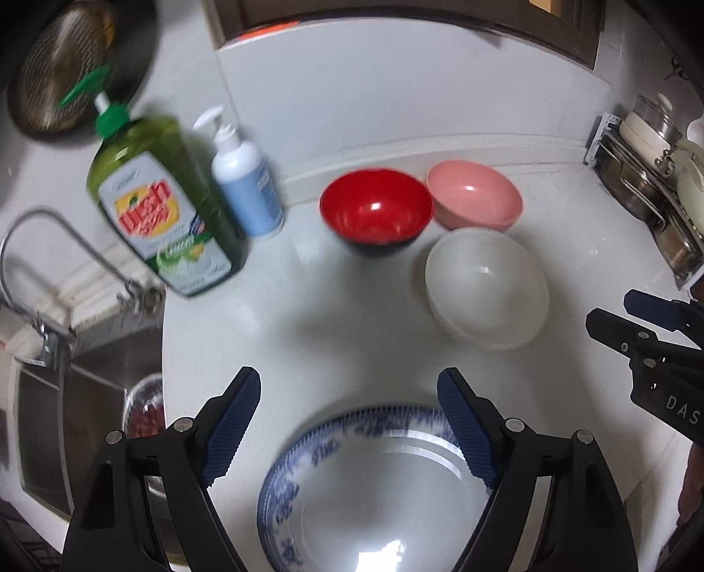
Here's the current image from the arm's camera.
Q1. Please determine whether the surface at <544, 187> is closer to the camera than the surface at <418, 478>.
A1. No.

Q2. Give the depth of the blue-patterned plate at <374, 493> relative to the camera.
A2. Around 185 millimeters.

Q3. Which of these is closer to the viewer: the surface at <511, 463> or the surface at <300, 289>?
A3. The surface at <511, 463>.

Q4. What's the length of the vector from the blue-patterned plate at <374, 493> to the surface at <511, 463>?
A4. Around 180 millimeters.

